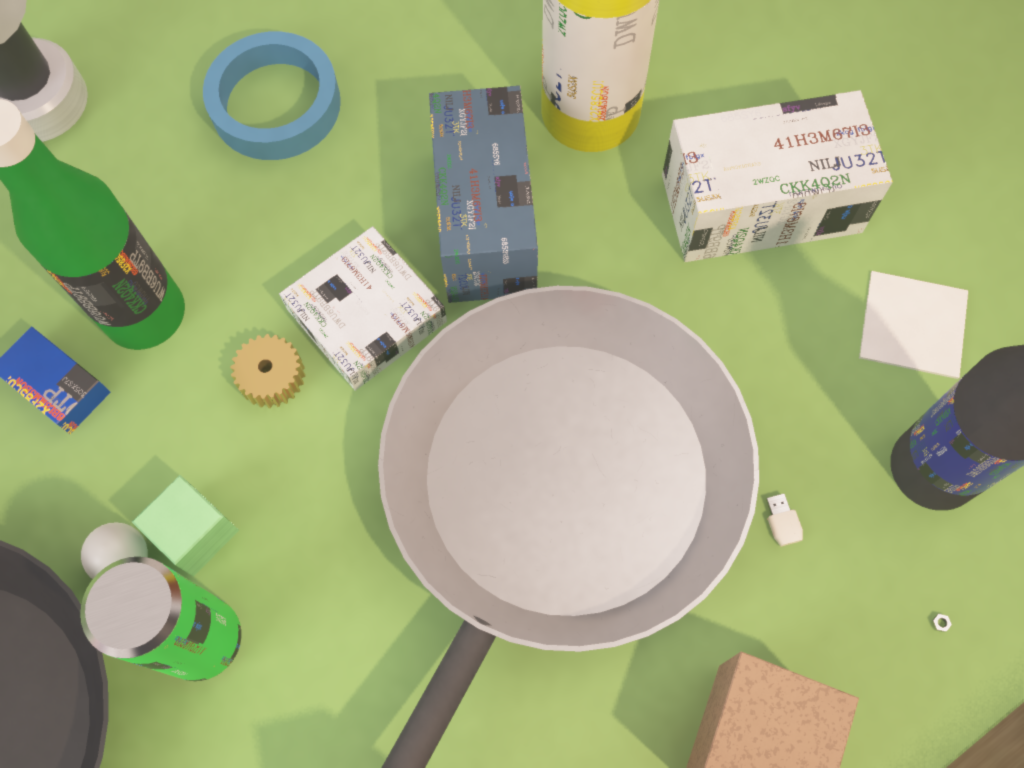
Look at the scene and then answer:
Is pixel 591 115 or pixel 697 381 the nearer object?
pixel 697 381

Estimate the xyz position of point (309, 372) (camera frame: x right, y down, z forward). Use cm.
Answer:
(-14.1, -0.8, 74.9)

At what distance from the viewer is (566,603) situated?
68.6 cm

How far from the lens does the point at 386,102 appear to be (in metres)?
0.828

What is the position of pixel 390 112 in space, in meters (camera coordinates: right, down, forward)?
(-0.093, -0.209, 0.824)

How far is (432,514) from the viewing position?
0.708m

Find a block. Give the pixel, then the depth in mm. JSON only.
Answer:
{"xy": [185, 526], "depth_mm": 670}

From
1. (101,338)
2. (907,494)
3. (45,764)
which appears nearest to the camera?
(45,764)

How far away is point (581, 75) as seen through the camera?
725mm

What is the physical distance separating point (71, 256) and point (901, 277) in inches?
21.75

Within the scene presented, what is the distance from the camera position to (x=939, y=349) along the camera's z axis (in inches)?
29.32

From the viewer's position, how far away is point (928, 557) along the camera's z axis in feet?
2.286

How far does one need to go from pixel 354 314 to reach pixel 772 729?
0.374m

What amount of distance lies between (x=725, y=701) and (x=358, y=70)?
1.777 ft

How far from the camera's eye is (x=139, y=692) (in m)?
0.675

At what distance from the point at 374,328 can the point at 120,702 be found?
0.943ft

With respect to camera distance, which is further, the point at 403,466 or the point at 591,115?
the point at 591,115

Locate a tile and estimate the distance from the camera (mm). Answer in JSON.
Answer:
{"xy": [914, 324], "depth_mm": 752}

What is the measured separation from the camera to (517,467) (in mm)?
718
